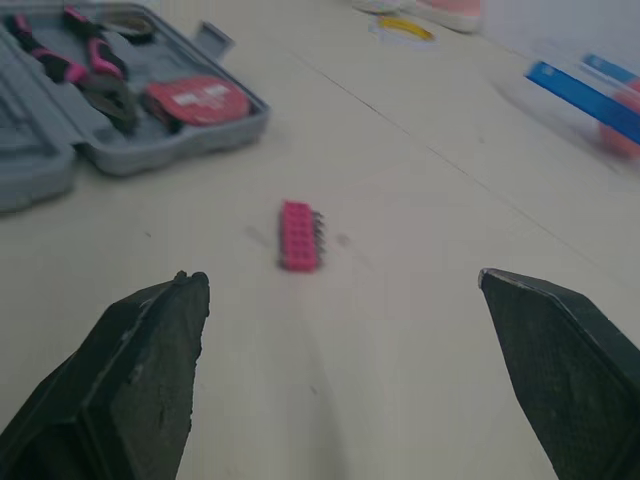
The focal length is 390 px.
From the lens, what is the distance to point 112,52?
0.915 feet

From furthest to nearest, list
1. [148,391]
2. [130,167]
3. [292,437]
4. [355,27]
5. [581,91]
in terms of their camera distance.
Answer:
[355,27] → [581,91] → [130,167] → [292,437] → [148,391]

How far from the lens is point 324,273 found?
211 mm

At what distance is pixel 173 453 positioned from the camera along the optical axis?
0.234 feet

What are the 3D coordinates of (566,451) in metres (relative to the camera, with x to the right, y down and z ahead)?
(0.042, 0.036, 0.067)

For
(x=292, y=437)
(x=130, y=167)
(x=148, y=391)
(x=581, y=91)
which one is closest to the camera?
(x=148, y=391)

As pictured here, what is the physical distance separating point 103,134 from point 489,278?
224mm

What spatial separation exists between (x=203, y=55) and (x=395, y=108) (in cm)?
17.6

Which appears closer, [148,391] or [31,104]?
[148,391]

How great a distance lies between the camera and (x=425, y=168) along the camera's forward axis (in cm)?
30.9

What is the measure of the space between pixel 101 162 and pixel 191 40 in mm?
157

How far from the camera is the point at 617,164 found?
1.338 feet

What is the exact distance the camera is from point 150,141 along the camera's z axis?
237mm

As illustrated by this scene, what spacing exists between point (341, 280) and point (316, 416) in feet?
0.241

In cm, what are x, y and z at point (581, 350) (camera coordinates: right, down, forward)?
(4.2, 1.8, 6.3)

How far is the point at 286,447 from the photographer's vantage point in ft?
0.482

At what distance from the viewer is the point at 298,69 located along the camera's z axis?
37.7 centimetres

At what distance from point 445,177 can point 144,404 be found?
287 mm

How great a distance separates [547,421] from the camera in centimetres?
7.3

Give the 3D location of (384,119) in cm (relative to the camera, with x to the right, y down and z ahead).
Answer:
(5.6, -10.8, 34.9)

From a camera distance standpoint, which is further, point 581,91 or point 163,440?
point 581,91

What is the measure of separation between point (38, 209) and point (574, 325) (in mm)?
224

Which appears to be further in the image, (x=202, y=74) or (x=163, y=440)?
(x=202, y=74)
